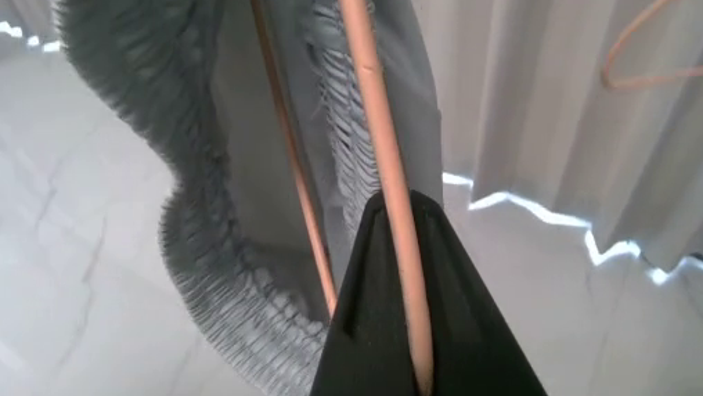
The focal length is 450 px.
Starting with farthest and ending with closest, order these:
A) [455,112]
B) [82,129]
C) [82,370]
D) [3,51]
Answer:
[3,51] → [82,129] → [455,112] → [82,370]

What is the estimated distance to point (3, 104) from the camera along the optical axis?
216.7cm

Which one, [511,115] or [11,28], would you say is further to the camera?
[11,28]

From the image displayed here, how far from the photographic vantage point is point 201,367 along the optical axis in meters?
1.122

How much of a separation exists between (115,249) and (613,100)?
1.534m

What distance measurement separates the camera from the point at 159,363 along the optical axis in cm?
113.7

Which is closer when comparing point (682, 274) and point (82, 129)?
point (682, 274)

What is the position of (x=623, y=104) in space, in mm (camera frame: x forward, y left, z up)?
(1131, -700, 240)

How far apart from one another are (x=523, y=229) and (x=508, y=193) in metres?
0.149

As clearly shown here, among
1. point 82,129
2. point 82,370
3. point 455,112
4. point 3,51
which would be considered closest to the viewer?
point 82,370

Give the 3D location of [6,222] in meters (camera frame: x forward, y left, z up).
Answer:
(1.573, 1.217, -0.087)

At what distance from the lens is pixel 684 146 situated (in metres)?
1.073

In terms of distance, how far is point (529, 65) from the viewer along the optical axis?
3.970 feet

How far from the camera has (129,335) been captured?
1205 mm

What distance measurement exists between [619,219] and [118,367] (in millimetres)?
1424

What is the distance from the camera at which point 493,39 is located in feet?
3.917

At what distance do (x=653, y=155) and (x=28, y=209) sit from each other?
2006mm

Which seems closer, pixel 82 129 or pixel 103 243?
pixel 103 243

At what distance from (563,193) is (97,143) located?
1.818 metres

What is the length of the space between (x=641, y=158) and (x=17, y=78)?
2.823m

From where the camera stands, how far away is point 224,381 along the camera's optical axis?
3.586ft

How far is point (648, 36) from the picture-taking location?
1005mm

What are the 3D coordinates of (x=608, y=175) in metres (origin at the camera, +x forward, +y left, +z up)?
(1.278, -0.749, 0.066)
